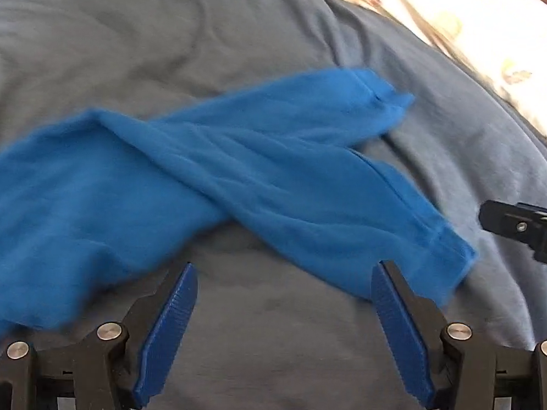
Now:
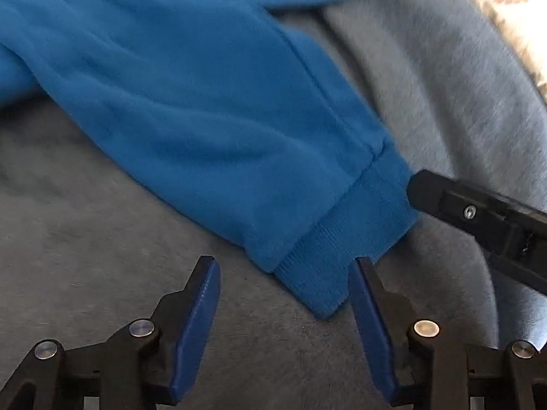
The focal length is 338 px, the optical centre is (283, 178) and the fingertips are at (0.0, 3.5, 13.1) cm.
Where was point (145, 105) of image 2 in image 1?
[305, 224]
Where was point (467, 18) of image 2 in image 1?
[487, 111]
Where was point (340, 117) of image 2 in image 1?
[414, 213]
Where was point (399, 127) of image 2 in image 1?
[451, 211]
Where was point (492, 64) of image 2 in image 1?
[509, 146]
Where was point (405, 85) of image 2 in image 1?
[451, 177]
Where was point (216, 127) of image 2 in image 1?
[346, 233]
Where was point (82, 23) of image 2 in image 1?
[248, 172]
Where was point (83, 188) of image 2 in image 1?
[271, 277]
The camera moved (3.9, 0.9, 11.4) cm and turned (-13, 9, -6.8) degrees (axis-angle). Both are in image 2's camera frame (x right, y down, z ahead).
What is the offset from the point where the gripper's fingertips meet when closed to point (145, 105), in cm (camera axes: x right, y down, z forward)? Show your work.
Match in image 1: (305, 224)
Lens distortion: too large to triangulate
Depth ~ 14.0 cm
Right of the camera ~ -6.2 cm
Down from the camera ~ -3.3 cm
From the fingertips = (right, down, depth) - fingertips = (-6.2, -3.3, 14.0) - (0.0, 3.5, 13.1) = (-6.2, -6.8, 0.9) cm
Would the fingertips close on that exact spot? no
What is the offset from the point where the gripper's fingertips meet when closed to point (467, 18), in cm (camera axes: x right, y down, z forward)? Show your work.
Match in image 1: (487, 111)
Lens distortion: too large to triangulate
Depth ~ 23.4 cm
Right of the camera ~ 15.7 cm
Down from the camera ~ -13.7 cm
From the fingertips = (right, down, depth) - fingertips = (15.7, -13.7, 23.4) - (0.0, 3.5, 13.1) = (15.7, -17.2, 10.3) cm
Would the fingertips close on that exact spot? no
